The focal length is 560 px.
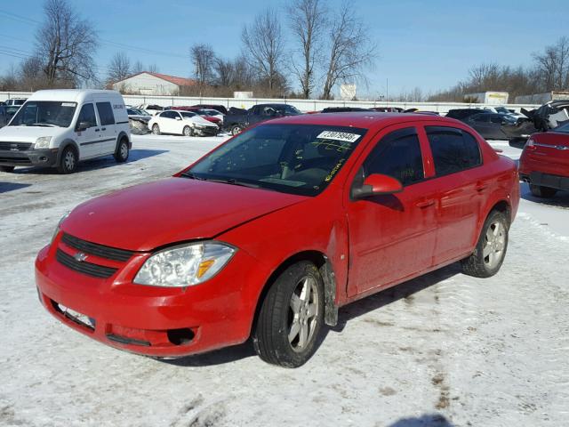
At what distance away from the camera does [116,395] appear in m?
3.15

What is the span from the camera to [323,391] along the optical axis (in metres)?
3.26

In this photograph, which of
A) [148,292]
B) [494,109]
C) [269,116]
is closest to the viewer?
[148,292]

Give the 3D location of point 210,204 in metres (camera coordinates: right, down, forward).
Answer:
(-0.47, -0.06, 3.52)

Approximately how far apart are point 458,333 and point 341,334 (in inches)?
34.9

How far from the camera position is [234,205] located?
3477 millimetres

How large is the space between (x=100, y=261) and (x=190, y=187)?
1.03m

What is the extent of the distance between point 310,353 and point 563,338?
77.2 inches

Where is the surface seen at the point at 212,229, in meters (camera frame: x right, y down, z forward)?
(-0.41, 0.09, 3.16)

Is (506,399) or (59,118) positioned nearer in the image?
(506,399)

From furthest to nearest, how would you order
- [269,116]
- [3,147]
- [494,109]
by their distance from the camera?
[494,109] > [269,116] > [3,147]

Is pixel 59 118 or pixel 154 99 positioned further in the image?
pixel 154 99

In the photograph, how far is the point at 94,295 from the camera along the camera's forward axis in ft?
10.1

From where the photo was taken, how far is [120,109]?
1574 cm

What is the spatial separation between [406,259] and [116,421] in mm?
2438

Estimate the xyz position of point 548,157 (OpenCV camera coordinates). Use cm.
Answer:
(448, -94, 946)

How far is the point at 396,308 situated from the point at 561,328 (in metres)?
1.27

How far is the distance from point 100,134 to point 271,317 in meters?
12.6

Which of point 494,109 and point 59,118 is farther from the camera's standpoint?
point 494,109

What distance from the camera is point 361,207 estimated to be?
12.7 ft

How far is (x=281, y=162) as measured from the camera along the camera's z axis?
4.32m

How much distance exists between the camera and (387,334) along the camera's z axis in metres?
4.11

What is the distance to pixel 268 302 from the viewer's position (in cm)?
327
